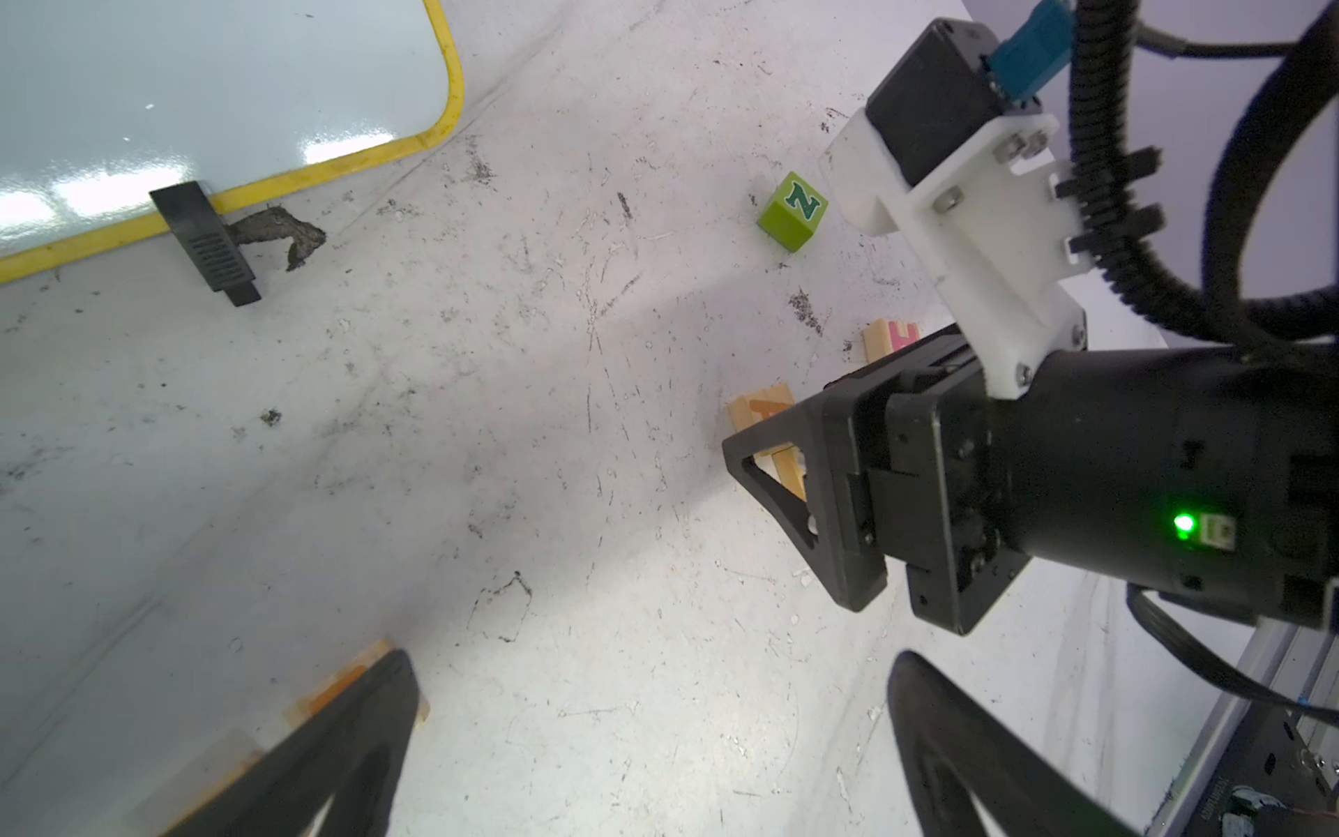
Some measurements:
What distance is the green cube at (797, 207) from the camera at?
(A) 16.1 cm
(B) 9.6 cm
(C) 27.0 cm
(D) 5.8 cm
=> (C)
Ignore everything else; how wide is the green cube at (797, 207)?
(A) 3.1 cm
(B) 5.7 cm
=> (A)
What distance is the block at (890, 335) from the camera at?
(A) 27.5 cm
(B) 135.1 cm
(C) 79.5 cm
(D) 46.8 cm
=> (A)
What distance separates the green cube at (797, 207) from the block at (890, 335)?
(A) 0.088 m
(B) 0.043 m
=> (A)
